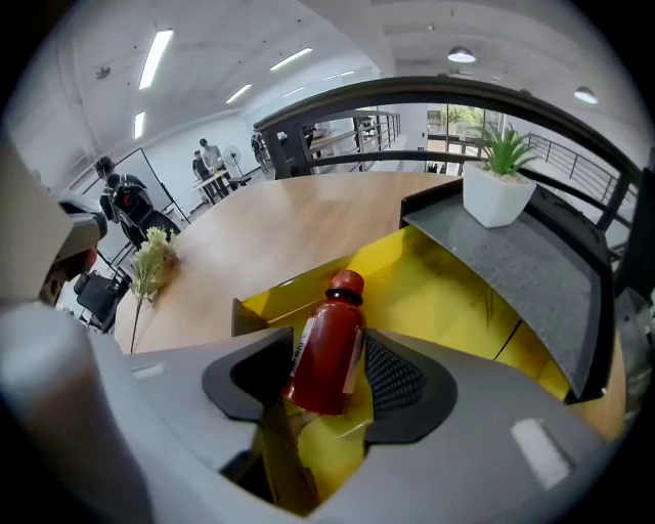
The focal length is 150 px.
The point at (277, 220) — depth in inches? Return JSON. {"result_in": 13.3}
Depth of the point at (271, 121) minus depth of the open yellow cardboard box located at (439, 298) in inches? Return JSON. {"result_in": 14.2}
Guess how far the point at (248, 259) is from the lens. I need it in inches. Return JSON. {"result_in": 10.4}
